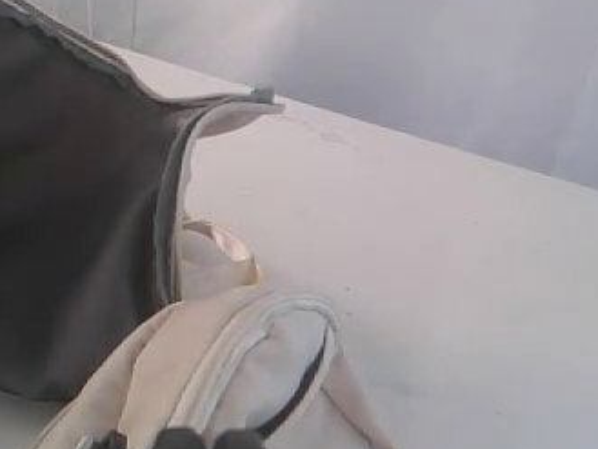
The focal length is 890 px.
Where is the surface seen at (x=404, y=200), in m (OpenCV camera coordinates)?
(0.078, -0.017, 0.685)

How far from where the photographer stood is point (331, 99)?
816mm

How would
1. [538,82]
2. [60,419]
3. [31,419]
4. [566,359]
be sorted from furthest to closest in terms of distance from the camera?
[538,82]
[566,359]
[31,419]
[60,419]

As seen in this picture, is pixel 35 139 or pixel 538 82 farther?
pixel 538 82

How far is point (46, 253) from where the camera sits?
493 mm

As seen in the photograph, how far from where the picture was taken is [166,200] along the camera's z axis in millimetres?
392

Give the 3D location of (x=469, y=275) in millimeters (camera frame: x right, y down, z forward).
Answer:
(117, 36, 637)

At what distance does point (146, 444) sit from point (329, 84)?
0.555 m

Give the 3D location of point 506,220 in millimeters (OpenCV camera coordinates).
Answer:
(151, -2, 684)

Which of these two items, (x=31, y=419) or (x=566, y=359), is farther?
(x=566, y=359)

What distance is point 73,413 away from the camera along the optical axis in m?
0.332

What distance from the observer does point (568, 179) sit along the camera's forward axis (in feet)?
2.624

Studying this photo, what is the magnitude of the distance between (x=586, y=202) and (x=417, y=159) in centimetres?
12.9

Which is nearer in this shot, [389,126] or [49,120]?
[49,120]

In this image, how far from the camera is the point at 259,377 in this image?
0.317 m

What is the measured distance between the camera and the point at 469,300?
24.39 inches

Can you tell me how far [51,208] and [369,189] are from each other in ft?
0.885

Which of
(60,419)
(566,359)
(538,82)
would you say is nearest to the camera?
(60,419)

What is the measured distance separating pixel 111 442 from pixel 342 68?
541 mm

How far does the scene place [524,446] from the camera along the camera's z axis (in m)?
0.540

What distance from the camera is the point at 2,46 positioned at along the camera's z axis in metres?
0.466

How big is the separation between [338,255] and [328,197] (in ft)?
0.198

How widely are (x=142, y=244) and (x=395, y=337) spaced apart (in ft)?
0.795
